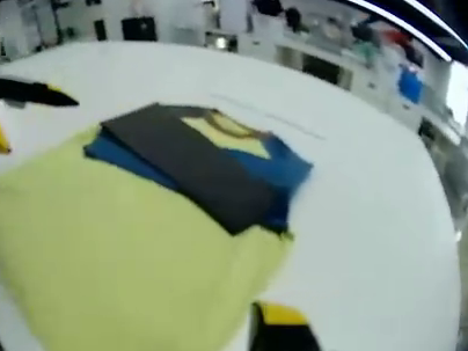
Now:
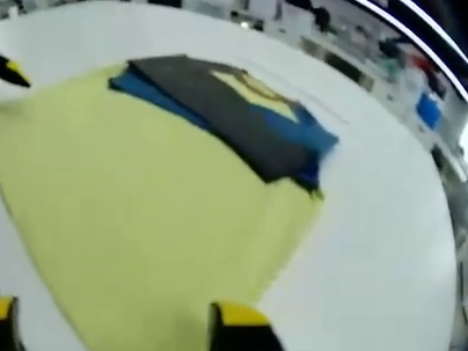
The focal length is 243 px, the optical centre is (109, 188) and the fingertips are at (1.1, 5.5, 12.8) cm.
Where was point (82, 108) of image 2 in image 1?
[60, 181]
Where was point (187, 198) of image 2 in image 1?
[156, 265]
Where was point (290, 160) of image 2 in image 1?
[256, 207]
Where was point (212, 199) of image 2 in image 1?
[179, 263]
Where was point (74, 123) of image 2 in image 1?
[54, 199]
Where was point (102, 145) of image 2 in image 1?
[79, 221]
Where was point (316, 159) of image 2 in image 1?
[286, 198]
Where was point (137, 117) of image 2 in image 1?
[110, 186]
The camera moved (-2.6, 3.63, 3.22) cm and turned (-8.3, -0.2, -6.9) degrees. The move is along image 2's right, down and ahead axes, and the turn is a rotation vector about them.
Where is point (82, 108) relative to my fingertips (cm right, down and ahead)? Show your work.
Same point in image 1: (60, 181)
Lens distortion: too large to triangulate
Depth by eye ≈ 29.0 cm
Right of the camera ≈ -3.3 cm
Down from the camera ≈ -10.0 cm
Offset = (right, down, depth) - fingertips = (-3.3, -10.0, 29.0) - (1.1, 5.5, 12.8) = (-4.4, -15.5, 16.2) cm
Between the fingers? no
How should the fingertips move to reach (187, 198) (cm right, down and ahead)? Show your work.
Same point in image 1: (156, 265)
Lens distortion: small
With the camera's turn undone = (156, 265) rotated by (8.3, 0.2, 6.9) degrees = (148, 233)
Disparity in x = 148 - 187 = -39 px
Pixels from centre = 148 - 109 = 39 px
Depth = (focal length × move right - pixels from centre × move ahead) / disparity = (243 × (-2.6) - 39 × 3.22) / (-39) = (-631.8 - 125.58) / (-39) = -757.38 / (-39) = 19.4 cm
Right of the camera ≈ 6.4 cm
Down from the camera ≈ 0.9 cm
Offset = (right, down, depth) - fingertips = (6.4, 0.9, 19.4) - (1.1, 5.5, 12.8) = (5.3, -4.6, 6.6) cm
Between the fingers? no
